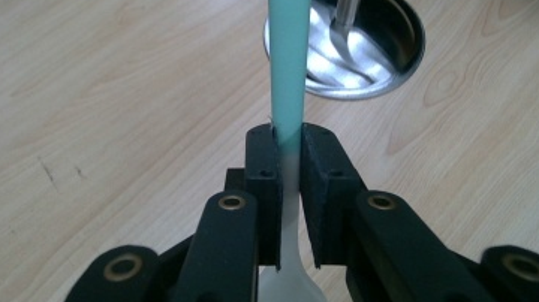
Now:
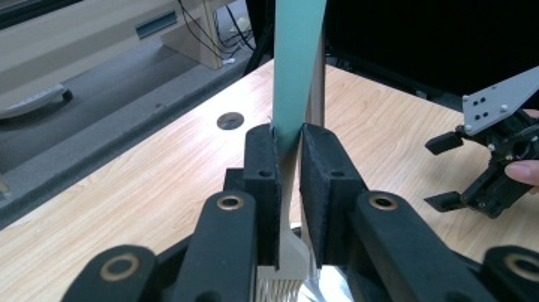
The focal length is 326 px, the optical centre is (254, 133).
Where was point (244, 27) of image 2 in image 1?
out of view
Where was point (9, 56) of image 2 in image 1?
out of view
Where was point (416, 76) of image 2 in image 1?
out of view
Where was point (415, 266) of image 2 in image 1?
on the gripper
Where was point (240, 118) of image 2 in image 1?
out of view
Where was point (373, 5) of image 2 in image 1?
out of view
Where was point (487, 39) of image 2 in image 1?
out of view
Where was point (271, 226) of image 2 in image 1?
on the gripper
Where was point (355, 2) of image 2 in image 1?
out of view
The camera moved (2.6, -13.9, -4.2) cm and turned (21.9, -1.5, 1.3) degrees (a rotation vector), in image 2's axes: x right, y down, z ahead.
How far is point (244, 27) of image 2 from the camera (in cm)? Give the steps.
In image 1: out of view, so can't triangulate
Depth by eye ~ 218.7 cm
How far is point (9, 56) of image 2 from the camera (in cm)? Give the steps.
In image 1: out of view, so can't triangulate
Depth by eye ~ 119.3 cm
